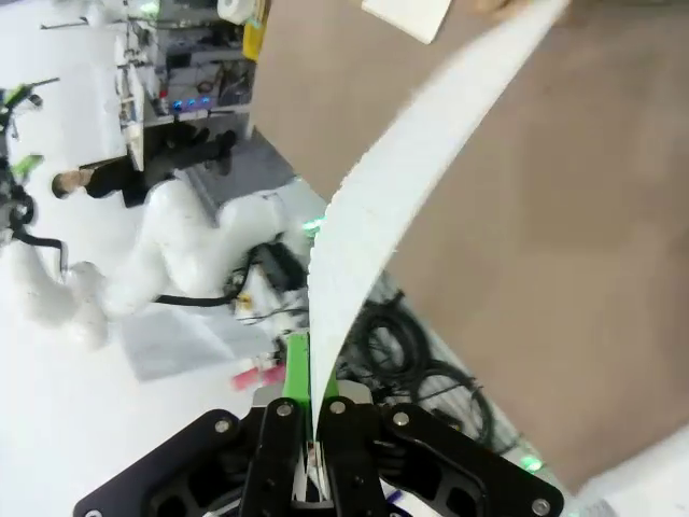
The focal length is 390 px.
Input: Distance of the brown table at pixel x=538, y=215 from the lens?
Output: about 15.2 inches
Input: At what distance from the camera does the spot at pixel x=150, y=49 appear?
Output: about 71.9 inches
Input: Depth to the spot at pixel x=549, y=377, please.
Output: about 16.7 inches
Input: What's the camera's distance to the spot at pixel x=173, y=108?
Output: about 105.8 inches
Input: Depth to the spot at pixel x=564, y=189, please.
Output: about 13.9 inches
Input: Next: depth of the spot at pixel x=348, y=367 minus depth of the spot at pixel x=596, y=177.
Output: about 28.1 inches
